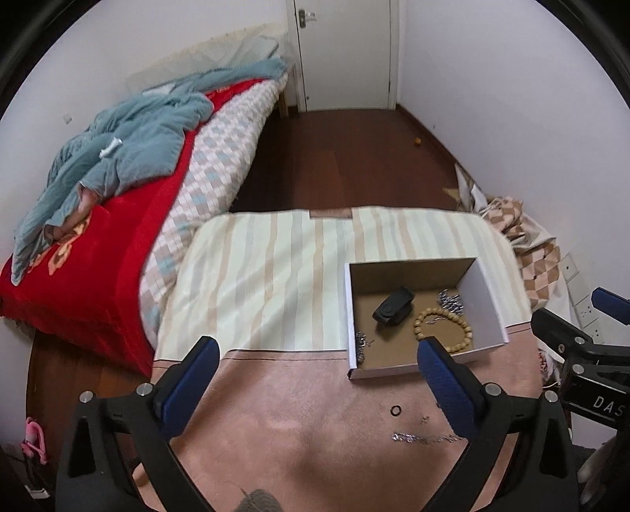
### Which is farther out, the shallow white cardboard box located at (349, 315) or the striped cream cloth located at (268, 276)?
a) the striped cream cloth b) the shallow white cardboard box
a

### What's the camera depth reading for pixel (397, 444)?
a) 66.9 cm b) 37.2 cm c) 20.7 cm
c

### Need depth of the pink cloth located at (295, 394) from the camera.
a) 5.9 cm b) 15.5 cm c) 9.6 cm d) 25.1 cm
d

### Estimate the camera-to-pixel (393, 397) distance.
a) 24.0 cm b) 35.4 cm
a

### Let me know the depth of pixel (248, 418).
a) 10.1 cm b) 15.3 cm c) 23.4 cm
c

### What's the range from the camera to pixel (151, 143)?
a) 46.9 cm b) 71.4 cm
a

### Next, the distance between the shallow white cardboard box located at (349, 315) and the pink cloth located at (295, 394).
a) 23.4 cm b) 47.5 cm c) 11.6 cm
c

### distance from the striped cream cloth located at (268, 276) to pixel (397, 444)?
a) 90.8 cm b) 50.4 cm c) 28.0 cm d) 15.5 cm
c

